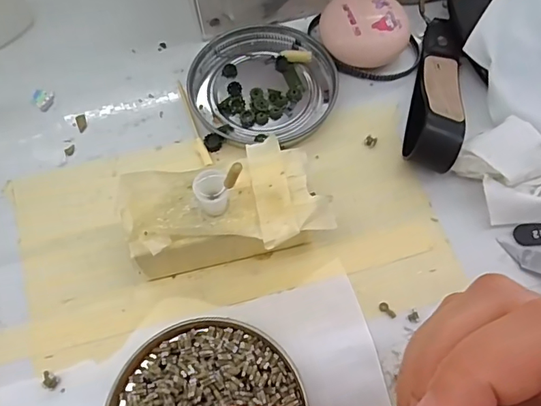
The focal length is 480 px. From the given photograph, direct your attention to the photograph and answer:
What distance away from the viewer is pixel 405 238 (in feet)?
0.753

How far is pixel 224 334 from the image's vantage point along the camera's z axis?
207 millimetres

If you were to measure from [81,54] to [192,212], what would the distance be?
0.477ft

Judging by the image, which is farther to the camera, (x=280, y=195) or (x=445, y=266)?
(x=445, y=266)

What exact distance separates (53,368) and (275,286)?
10.1 cm

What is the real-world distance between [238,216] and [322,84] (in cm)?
10.8

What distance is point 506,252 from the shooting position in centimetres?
22.6

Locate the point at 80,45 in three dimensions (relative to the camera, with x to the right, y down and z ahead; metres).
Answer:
(-0.112, -0.092, 0.285)

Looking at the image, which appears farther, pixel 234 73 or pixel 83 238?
pixel 234 73

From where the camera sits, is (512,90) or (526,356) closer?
(526,356)

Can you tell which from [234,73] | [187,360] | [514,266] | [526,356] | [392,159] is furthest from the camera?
[234,73]

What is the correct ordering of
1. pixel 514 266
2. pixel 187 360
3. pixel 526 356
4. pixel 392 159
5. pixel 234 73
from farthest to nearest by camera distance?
pixel 234 73, pixel 392 159, pixel 514 266, pixel 187 360, pixel 526 356

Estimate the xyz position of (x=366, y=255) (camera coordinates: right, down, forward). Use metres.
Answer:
(0.045, 0.025, 0.226)

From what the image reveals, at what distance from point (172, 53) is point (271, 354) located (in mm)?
179

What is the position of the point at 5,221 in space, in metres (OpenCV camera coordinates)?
(-0.130, 0.009, 0.238)

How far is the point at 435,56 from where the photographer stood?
10.56 inches

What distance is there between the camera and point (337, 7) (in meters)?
0.266

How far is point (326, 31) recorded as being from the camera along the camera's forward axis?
26.7 centimetres

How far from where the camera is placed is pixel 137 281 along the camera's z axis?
0.732ft

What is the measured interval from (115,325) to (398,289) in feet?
0.418

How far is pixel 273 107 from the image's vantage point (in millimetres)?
259

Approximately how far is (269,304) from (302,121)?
0.329 ft

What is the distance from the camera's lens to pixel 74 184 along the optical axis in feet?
0.802
